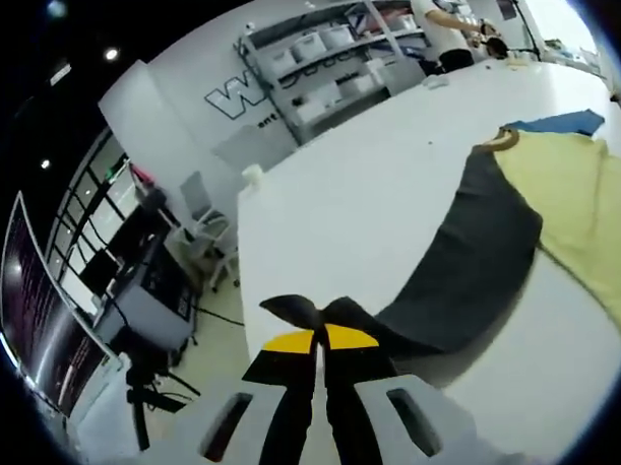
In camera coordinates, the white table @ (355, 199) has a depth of 0.39 meters.
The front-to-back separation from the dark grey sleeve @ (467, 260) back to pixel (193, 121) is 1.76 meters.
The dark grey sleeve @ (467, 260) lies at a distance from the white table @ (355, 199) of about 0.24 meters.
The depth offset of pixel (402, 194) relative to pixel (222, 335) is -1.13 meters.
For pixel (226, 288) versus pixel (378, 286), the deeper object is pixel (226, 288).
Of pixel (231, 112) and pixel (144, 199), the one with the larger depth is pixel (231, 112).
